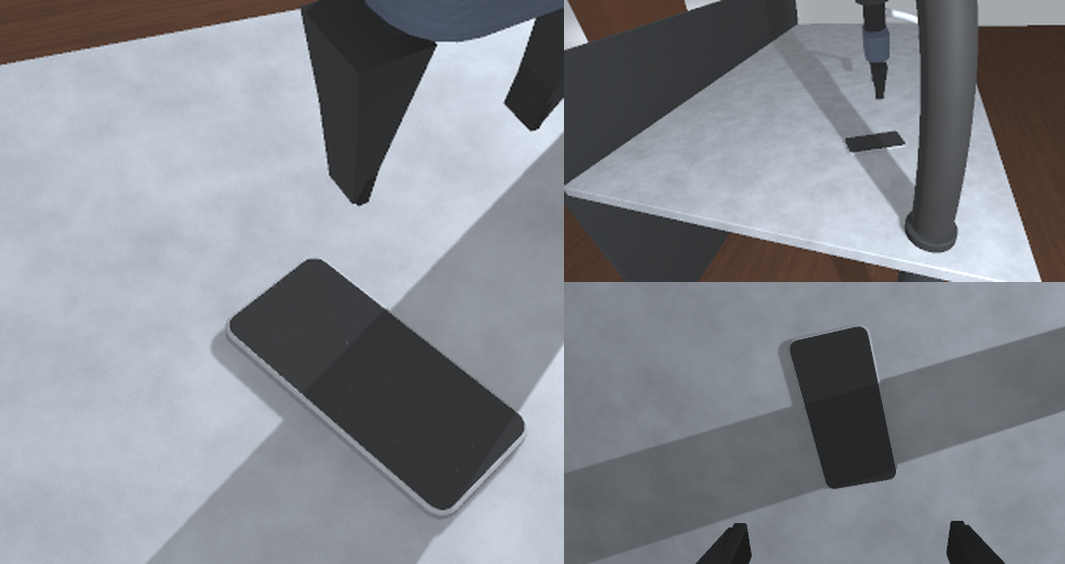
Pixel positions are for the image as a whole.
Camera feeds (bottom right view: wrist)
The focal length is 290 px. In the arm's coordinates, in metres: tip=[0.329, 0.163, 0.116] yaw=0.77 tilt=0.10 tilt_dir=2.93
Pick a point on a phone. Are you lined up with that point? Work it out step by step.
Phone: at (844, 406)
Spot straight below the gripper: (857, 412)
Offset right in the image ≈ -0.011 m
Offset up in the image ≈ 0.005 m
Image right, in the arm's axes = (cos(yaw), sin(yaw)) = (cos(0.77), sin(0.77)) = (0.718, 0.696)
Image up, in the arm's axes = (-sin(yaw), cos(yaw)) = (-0.696, 0.718)
Move = offset right × image right + offset up × image up = -0.011 × (0.718, 0.696) + 0.005 × (-0.696, 0.718) = (-0.011, -0.004) m
Target = tip + move = (0.329, 0.163) + (-0.011, -0.004) = (0.318, 0.159) m
Distance to move = √((-0.011)² + (-0.004)²) = 0.012 m
Lined up (within 0.02 m)? 0.012 < 0.02, so yes
